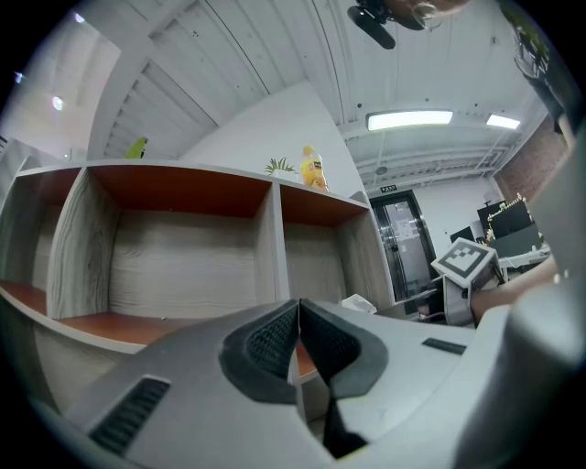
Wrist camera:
Quick one: depth of the pack at [362, 302] in centimeters? Tell me briefly.
=> Looks like 21.2 centimeters.
Which is nearer in depth, pixel [377, 152] or pixel [408, 284]? Tell me briefly.
=> Pixel [377, 152] is the nearer one.
Which is more close to camera, pixel [237, 238] or pixel [226, 115]? Tell me briefly.
=> Pixel [237, 238], I think.
how far pixel [238, 178] from the pack at [362, 302]
Use centimeters. Tell me briefly.
=> Roughly 28.1 centimeters.
